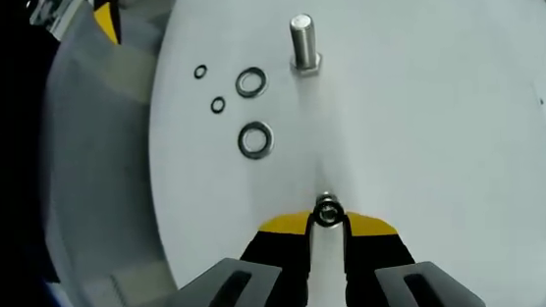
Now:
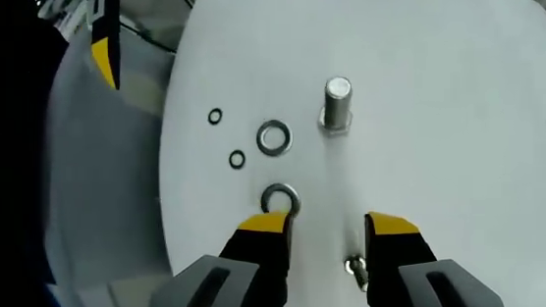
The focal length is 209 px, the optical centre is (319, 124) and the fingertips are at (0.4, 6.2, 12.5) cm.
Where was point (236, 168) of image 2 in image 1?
[217, 113]
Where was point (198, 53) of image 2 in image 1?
[185, 24]
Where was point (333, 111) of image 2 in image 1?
[301, 48]
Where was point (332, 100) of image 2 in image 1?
[296, 35]
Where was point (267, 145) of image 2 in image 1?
[245, 89]
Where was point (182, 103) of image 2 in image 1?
[170, 67]
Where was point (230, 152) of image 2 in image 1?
[212, 99]
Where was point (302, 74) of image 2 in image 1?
[277, 29]
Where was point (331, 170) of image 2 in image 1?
[303, 106]
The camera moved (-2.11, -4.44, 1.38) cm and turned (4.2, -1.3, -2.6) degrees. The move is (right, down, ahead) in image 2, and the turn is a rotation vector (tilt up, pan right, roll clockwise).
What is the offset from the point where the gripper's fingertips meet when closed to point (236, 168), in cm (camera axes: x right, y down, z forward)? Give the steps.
Same point in image 1: (217, 113)
Lens distortion: too large to triangulate
Estimated depth ≈ 18.7 cm
Right of the camera ≈ -8.0 cm
Down from the camera ≈ 4.3 cm
Offset = (right, down, depth) − fingertips = (-8.0, 4.3, 18.7) − (0.4, 6.2, 12.5) = (-8.4, -1.9, 6.2) cm
Would the fingertips close on that exact spot? no
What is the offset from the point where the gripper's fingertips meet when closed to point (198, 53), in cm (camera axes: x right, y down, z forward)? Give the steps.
Same point in image 1: (185, 24)
Lens distortion: too large to triangulate
Estimated depth ≈ 23.9 cm
Right of the camera ≈ -16.6 cm
Down from the camera ≈ -9.7 cm
Offset = (right, down, depth) − fingertips = (-16.6, -9.7, 23.9) − (0.4, 6.2, 12.5) = (-17.0, -15.9, 11.4) cm
Would the fingertips close on that exact spot? no
